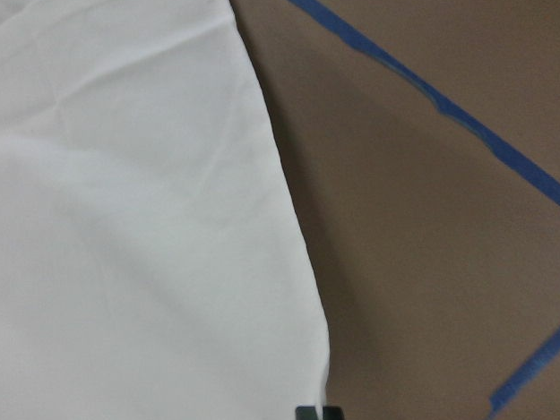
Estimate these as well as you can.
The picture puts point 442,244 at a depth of 24.6 centimetres.
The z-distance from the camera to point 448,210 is 24.3 centimetres.
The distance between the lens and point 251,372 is 26.5 centimetres.
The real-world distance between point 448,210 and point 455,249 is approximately 2.3 centimetres.
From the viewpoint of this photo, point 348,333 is 25.9 centimetres away.
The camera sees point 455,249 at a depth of 24.5 centimetres.
